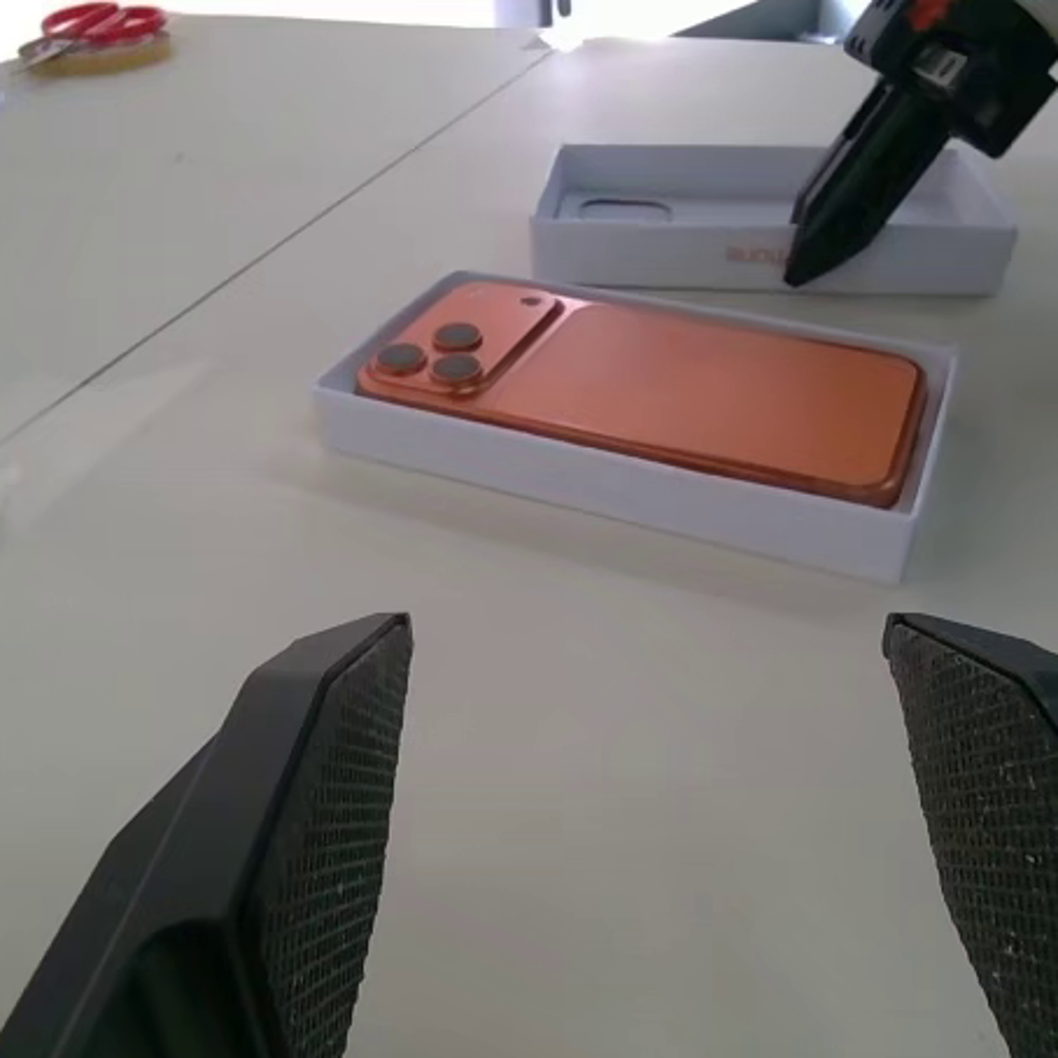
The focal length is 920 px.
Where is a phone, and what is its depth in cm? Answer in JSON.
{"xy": [525, 348], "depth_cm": 28.8}
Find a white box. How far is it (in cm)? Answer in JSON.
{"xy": [793, 525], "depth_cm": 23.7}
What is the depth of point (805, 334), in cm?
28.8
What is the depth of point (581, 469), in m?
0.25
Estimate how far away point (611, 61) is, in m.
0.66
